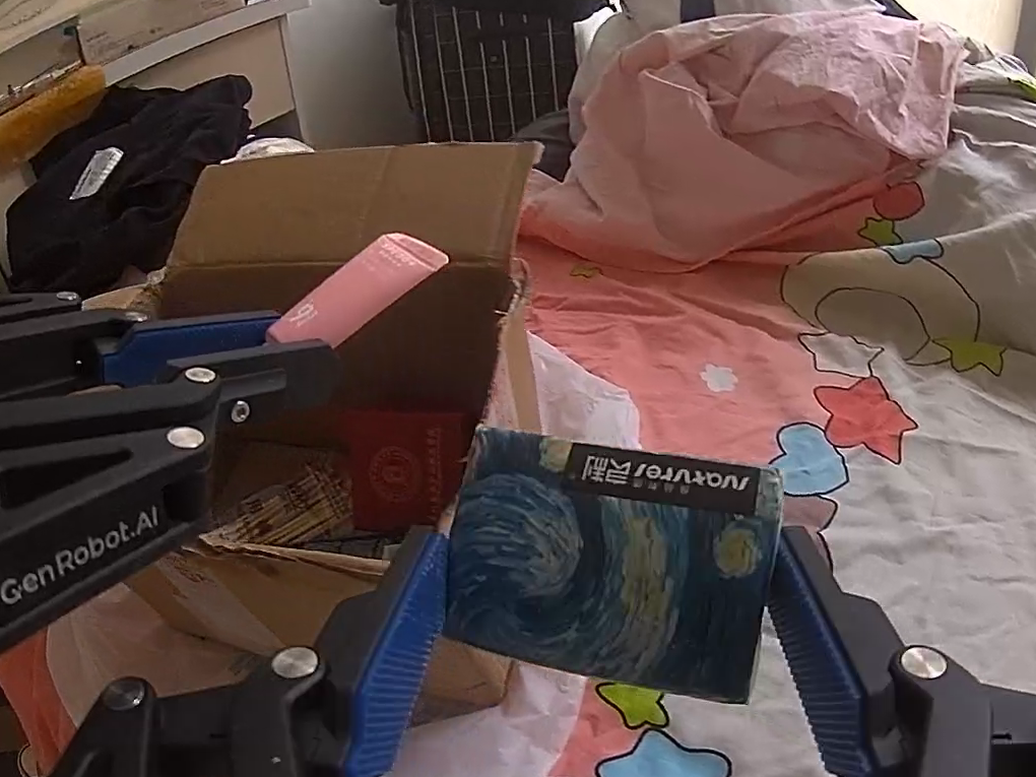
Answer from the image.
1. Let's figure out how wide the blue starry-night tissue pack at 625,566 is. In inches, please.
1.7 inches
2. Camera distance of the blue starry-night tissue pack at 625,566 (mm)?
110 millimetres
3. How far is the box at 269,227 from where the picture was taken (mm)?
312 millimetres
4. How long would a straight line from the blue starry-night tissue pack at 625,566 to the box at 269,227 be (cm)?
30.6 centimetres
